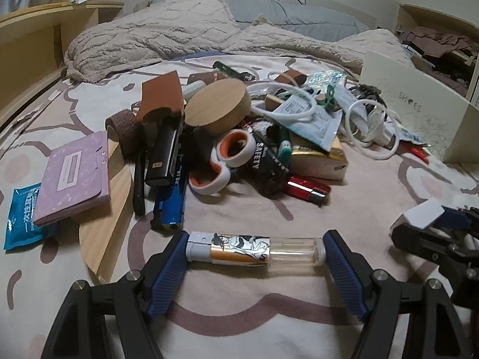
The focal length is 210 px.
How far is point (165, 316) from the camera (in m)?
0.081
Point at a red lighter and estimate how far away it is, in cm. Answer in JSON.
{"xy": [308, 188], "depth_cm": 15.2}
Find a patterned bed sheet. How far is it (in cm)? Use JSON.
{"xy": [375, 190], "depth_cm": 16.6}
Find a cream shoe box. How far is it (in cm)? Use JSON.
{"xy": [426, 116], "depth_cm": 25.7}
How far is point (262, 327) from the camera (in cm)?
8.3
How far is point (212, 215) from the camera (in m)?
0.136
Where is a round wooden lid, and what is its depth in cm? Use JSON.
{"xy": [216, 109], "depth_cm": 17.0}
